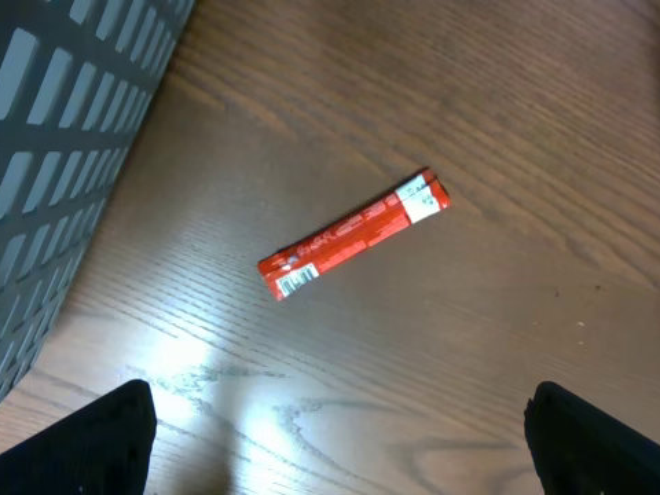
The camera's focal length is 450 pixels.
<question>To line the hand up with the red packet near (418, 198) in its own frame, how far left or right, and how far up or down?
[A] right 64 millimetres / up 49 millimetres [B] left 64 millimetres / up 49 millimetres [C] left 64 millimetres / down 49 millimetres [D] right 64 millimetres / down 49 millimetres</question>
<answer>[D]</answer>
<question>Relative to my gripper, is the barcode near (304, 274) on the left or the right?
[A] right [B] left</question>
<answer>[B]</answer>
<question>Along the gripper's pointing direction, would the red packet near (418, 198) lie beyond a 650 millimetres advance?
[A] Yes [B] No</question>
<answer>[B]</answer>
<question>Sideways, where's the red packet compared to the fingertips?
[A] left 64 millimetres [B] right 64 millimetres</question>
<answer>[B]</answer>
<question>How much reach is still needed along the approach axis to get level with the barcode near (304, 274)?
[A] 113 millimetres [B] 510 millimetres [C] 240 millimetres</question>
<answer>[C]</answer>
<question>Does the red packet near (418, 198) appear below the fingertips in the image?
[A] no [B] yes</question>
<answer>[A]</answer>
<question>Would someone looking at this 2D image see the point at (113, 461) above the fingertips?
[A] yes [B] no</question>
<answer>[B]</answer>
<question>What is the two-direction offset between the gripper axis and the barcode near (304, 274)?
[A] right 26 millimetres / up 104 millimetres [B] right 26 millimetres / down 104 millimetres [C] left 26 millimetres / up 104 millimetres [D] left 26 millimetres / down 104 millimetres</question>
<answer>[D]</answer>
